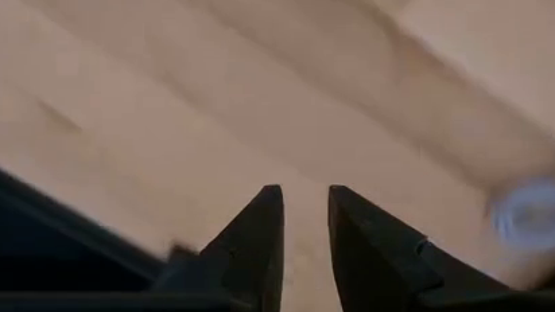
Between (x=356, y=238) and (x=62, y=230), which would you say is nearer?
(x=356, y=238)

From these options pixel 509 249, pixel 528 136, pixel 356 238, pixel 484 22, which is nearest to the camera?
pixel 356 238

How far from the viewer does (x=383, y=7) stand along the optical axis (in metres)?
0.197

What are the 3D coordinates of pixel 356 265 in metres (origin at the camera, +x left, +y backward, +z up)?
(-0.015, -0.083, -0.020)

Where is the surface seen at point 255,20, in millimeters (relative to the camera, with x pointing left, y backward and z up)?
(11, -204, 65)

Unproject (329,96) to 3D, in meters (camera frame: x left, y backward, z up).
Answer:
(-0.026, -0.218, 0.030)

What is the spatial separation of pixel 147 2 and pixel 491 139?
184mm

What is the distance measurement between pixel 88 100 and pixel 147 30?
0.174ft

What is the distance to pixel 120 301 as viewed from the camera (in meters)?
0.035

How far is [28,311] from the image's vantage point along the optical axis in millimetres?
35

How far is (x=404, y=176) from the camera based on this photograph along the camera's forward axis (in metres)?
0.235

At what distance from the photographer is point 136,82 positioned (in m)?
0.224

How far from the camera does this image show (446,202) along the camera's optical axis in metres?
0.240

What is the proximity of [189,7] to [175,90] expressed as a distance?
0.044m

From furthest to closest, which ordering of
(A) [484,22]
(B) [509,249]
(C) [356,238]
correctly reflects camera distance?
(B) [509,249] → (A) [484,22] → (C) [356,238]

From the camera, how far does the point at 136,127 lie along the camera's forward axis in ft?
0.771

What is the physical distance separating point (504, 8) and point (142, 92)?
18.0 cm

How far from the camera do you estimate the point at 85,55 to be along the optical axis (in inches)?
8.62

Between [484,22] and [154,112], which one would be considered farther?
[154,112]

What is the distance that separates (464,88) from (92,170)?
20.5cm

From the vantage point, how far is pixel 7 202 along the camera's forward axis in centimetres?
26.3

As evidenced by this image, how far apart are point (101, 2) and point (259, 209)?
16.6 centimetres

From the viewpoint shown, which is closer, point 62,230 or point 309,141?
point 309,141
